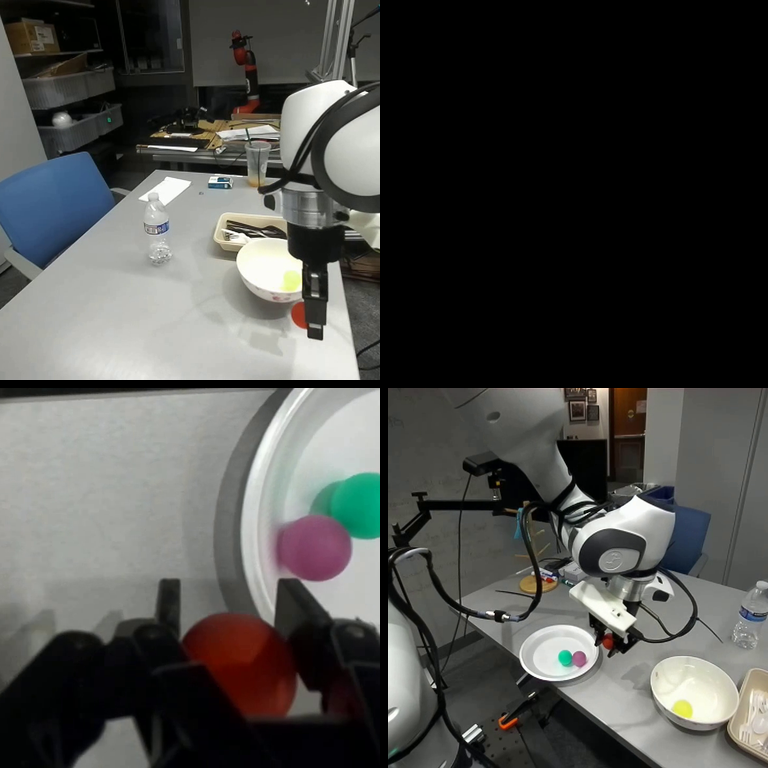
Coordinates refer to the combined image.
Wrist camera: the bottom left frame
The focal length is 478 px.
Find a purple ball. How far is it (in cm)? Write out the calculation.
Pixel: (314, 548)
Edges: (274, 548), (352, 548)
Span in the image = 352 − 274 = 78 px
Actual span ≈ 4.4 cm
Depth = focal length × actual span ÷ span in the image = 478 × 4.4 ÷ 78 = 27.0 cm
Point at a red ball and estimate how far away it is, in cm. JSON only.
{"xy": [246, 666], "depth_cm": 14.9}
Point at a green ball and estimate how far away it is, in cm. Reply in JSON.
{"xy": [368, 506], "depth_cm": 27.5}
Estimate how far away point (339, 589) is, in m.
0.316
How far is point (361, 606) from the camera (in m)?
0.321
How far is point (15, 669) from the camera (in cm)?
28.4
